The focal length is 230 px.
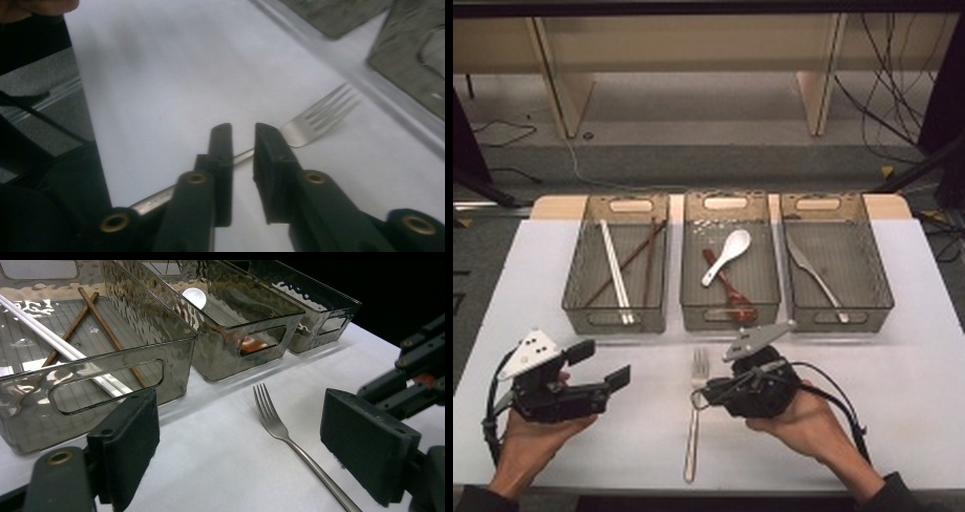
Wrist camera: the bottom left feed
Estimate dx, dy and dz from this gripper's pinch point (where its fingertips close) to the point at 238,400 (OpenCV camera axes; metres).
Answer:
(0.009, 0.009, 0.151)

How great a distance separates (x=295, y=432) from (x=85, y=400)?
0.706 feet

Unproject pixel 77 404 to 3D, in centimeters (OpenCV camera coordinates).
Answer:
(-13.6, 1.7, 21.1)

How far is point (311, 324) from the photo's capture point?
0.34 meters

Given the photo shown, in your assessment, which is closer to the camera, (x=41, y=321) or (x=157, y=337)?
(x=157, y=337)

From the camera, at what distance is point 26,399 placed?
0.463ft

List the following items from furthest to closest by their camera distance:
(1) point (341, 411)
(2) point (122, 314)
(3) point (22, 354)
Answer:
(2) point (122, 314)
(3) point (22, 354)
(1) point (341, 411)

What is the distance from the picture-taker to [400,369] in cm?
18.5

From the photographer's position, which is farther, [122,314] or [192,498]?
[122,314]

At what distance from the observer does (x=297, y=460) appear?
22.0 cm

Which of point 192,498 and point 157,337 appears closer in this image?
point 192,498

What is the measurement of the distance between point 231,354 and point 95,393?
14.7cm

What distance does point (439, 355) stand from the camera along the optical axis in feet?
0.59

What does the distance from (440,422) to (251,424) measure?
11.28 inches

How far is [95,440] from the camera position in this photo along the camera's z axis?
6.3 centimetres

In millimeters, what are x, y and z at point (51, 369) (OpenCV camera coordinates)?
(-105, -10, 139)

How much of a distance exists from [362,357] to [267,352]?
22.8 cm

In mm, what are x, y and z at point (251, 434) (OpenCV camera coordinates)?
(29, 49, 232)

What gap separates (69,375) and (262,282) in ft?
1.02

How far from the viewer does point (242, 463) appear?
0.673 ft

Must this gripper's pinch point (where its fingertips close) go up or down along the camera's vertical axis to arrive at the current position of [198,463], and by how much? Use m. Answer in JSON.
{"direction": "down", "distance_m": 0.060}

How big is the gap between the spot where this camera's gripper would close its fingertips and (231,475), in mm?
106

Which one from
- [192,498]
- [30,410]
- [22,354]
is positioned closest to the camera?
[30,410]

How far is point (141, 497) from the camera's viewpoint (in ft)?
0.55

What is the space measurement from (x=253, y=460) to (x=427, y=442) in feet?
0.78

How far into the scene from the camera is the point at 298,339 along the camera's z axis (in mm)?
361

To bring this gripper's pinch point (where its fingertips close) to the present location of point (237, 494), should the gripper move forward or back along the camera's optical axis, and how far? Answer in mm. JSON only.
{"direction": "forward", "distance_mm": 69}
